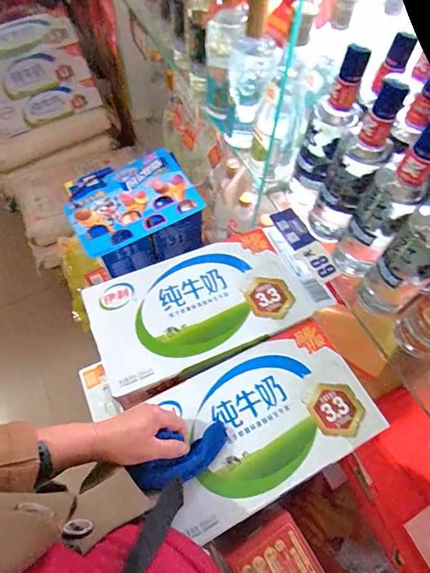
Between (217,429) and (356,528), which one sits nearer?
(217,429)

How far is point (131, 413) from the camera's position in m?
0.488

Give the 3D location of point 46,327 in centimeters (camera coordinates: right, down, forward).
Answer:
(-65.5, 15.8, 148.7)

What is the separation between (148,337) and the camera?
60.6cm

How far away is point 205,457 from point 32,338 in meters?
1.198

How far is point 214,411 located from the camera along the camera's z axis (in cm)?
55.9

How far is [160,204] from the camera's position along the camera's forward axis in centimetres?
92.6

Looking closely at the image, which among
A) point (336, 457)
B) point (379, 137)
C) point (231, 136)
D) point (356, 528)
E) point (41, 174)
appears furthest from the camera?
point (41, 174)

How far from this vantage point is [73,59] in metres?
1.127

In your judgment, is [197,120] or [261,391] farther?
[197,120]

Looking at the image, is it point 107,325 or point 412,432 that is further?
point 412,432

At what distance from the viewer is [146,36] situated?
997mm

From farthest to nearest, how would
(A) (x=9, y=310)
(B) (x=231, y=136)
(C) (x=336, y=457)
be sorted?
1. (A) (x=9, y=310)
2. (B) (x=231, y=136)
3. (C) (x=336, y=457)

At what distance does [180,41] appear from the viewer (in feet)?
2.547

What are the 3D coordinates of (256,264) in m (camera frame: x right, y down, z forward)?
(0.074, -0.039, 0.679)

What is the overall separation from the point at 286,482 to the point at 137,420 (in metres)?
0.222

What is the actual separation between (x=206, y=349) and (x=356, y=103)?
0.405m

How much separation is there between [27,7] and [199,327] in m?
1.334

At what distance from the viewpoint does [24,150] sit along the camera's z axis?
1231mm

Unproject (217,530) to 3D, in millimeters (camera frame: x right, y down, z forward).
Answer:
(3, 313, 490)

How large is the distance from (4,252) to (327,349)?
4.323 ft

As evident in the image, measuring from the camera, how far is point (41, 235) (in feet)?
3.838

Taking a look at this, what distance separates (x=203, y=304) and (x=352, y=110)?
35.6cm
